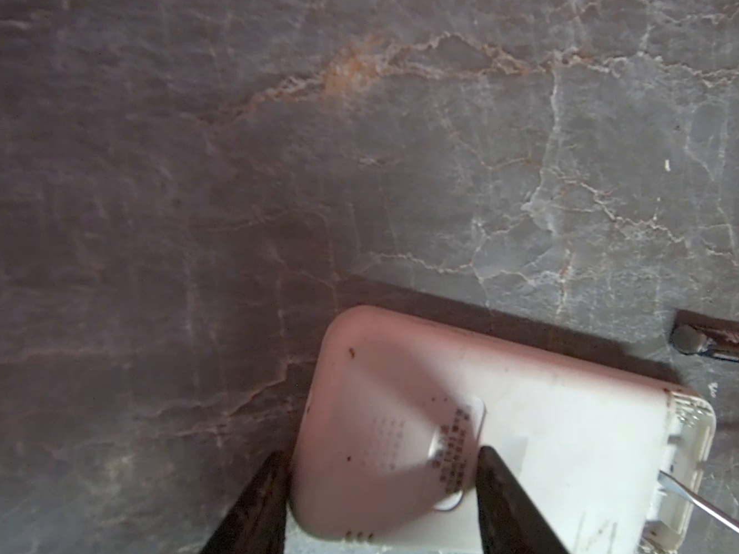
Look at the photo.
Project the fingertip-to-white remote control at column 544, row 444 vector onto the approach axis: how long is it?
Around 0.8 centimetres.
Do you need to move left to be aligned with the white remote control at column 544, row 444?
No.
